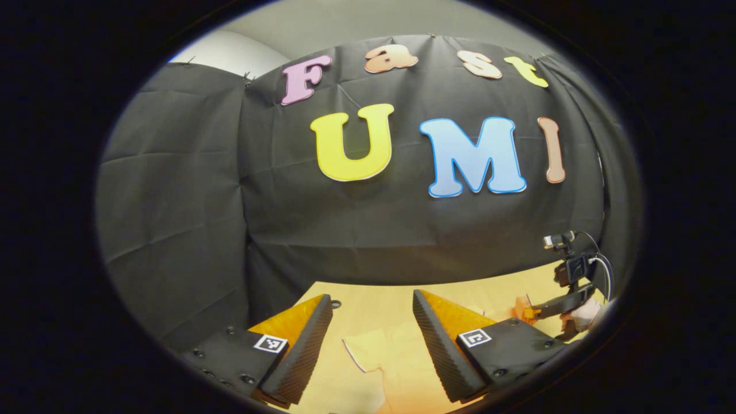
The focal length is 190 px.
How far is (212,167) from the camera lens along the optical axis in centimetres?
76.1

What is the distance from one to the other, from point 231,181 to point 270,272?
0.67 meters

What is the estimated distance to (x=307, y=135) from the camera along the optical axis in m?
0.84

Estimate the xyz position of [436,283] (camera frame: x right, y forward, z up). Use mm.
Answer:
(287, 670, -343)

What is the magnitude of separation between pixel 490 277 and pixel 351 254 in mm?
622

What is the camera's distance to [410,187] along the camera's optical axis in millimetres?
688

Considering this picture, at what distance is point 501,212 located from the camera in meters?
0.57

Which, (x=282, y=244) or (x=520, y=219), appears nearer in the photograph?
(x=520, y=219)

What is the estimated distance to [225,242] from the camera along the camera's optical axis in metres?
0.76

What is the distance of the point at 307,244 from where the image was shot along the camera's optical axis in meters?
0.82

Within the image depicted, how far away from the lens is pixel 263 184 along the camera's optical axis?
910mm

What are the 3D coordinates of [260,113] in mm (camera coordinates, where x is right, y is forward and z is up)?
(-769, 979, 793)

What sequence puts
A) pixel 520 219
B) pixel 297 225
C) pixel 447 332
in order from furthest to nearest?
pixel 297 225 → pixel 520 219 → pixel 447 332

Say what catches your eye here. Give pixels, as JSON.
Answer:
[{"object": "shirt", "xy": [380, 356]}]

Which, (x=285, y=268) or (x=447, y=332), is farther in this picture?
(x=285, y=268)

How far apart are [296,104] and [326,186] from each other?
0.68 meters

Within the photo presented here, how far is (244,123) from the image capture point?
3.257 ft

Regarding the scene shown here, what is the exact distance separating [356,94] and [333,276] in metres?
1.05
